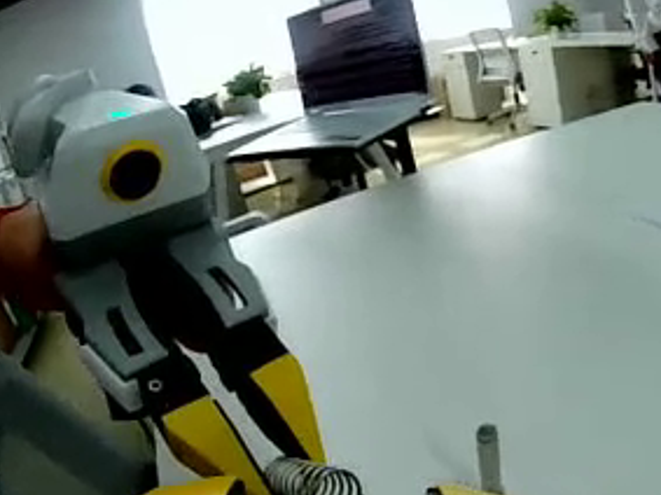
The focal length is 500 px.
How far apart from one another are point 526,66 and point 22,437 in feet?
13.786

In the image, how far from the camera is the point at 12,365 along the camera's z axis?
294mm

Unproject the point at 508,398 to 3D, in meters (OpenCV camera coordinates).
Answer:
(0.126, 0.106, 0.325)

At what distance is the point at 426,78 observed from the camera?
2.873ft

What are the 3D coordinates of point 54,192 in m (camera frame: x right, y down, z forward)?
(-0.108, -0.022, 0.172)

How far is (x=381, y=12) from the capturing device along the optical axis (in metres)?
0.872

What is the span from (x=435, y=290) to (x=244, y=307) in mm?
321

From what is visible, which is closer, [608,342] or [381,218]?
[608,342]

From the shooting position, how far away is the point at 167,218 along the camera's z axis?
209mm

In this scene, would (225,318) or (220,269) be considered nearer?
(225,318)

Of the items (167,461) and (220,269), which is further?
(167,461)

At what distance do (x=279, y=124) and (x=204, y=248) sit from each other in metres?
1.977

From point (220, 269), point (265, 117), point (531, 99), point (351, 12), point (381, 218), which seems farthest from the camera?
point (531, 99)

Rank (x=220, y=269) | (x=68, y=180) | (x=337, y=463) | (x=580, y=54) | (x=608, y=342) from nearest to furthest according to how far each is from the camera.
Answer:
(x=68, y=180)
(x=220, y=269)
(x=337, y=463)
(x=608, y=342)
(x=580, y=54)

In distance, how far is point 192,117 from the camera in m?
2.652

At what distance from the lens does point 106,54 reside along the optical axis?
3626mm

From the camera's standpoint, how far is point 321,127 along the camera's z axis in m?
0.940

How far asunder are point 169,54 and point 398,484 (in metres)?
4.169

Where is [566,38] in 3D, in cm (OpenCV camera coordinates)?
(188.5, -166.5, 338.7)

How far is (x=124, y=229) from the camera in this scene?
0.643 ft

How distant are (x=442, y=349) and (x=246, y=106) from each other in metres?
2.913

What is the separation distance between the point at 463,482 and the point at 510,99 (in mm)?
4570

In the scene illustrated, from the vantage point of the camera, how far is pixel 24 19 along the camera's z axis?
3.334m
